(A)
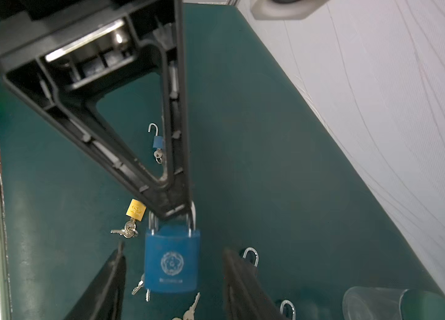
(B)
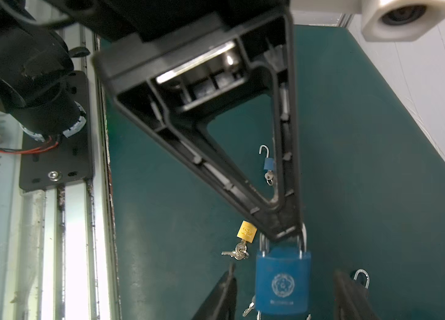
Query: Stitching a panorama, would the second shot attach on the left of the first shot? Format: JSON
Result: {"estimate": "yes"}
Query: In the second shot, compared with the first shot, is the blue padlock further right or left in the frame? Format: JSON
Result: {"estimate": "right"}
